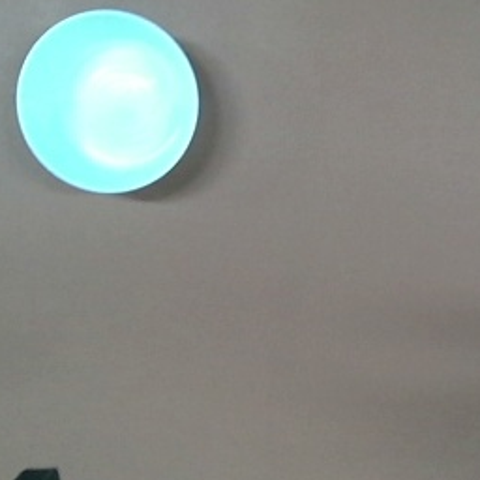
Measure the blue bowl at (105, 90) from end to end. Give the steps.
Actual span: about 12.4 cm
Endpoints: (107, 10), (107, 192)
Apparent span = 192 - 10 = 182 px
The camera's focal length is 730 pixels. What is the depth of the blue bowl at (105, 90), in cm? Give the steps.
Depth = focal length * actual span / apparent span = 730 * 12.4 / 182 = 49.7 cm
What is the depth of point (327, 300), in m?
0.547
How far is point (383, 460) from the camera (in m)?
0.562
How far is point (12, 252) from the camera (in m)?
0.536
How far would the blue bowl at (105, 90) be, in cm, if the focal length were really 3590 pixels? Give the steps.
Depth = focal length * actual span / apparent span = 3590 * 12.4 / 182 = 244.6 cm
